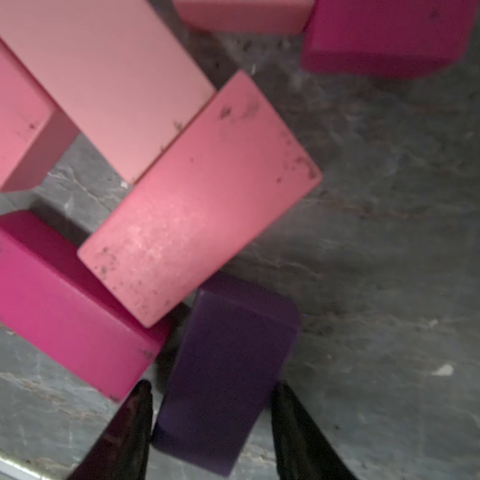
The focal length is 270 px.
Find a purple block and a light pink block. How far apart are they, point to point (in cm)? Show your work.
Purple block: at (243, 327), depth ≈ 7.5 cm
Light pink block: at (235, 171), depth ≈ 6.4 cm
Gap in the image plane ≈ 3.8 cm
Depth gap = 7.5 - 6.4 = 1.1 cm
Distance = √(gap in the image plane² + depth gap²) = √(3.8² + 1.1²) = 4.0 cm
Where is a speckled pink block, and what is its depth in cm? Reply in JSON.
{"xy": [99, 51], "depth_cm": 6.1}
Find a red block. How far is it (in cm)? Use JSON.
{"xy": [401, 39], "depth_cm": 5.3}
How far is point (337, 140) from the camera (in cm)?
7.2
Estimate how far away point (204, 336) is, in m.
0.08
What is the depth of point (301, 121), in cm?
7.2
